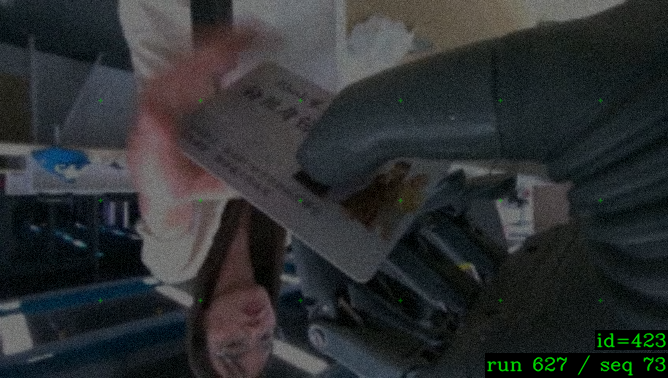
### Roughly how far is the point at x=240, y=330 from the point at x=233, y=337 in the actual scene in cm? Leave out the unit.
1.6

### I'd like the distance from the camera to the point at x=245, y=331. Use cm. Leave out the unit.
54.4

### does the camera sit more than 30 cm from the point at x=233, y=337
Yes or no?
Yes

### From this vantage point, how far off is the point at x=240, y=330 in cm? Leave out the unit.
54.5

